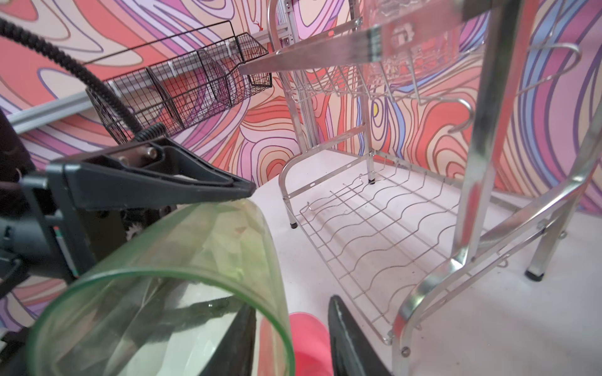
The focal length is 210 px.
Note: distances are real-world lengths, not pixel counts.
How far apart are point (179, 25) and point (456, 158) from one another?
71.5 cm

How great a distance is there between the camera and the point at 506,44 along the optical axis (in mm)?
98

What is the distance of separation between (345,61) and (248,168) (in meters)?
0.650

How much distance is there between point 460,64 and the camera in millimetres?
400

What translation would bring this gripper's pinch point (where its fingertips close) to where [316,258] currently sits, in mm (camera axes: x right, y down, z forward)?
(55, 81, 318)

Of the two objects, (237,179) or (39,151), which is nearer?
(237,179)

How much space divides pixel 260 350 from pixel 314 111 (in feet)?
2.534

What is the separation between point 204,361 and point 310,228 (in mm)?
382

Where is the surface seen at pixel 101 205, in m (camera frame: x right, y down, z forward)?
(-0.087, 0.007, 0.097)

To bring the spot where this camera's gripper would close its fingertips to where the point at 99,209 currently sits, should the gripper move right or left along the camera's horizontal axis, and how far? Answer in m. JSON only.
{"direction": "left", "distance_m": 0.087}

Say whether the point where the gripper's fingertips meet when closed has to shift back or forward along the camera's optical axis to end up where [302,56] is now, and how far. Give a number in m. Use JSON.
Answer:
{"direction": "forward", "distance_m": 0.041}

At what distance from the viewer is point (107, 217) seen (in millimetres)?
112

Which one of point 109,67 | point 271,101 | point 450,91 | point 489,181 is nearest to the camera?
point 489,181

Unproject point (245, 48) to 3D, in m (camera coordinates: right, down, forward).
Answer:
(-0.120, -0.362, 0.583)

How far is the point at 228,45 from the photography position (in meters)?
0.559

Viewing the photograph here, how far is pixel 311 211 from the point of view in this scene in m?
0.524

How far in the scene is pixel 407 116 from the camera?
0.520 metres

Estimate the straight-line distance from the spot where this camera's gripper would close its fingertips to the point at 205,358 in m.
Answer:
0.056

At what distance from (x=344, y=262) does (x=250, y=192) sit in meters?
0.320

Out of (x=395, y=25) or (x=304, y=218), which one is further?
(x=304, y=218)

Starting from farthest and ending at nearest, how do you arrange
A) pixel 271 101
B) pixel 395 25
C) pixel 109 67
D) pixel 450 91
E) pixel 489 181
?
pixel 271 101
pixel 109 67
pixel 450 91
pixel 489 181
pixel 395 25

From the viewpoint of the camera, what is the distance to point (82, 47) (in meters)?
0.429

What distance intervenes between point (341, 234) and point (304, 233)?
0.083m

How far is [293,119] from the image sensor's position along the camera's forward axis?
0.402 m

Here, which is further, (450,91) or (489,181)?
(450,91)

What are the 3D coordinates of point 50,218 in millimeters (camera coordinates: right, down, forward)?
(-112, 14, 98)

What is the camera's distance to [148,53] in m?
0.488
